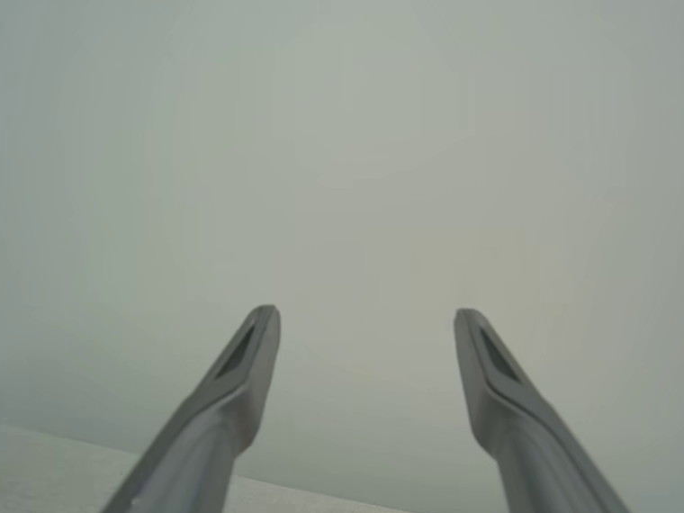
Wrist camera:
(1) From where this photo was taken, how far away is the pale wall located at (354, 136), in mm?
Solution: approx. 523 mm
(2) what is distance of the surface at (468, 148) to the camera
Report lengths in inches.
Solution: approx. 19.5 in
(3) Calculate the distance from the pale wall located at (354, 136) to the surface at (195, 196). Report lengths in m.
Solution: approx. 0.224 m
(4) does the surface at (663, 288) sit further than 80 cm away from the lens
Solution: no
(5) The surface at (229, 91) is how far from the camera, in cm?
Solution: approx. 54.7 cm
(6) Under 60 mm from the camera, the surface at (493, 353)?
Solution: no
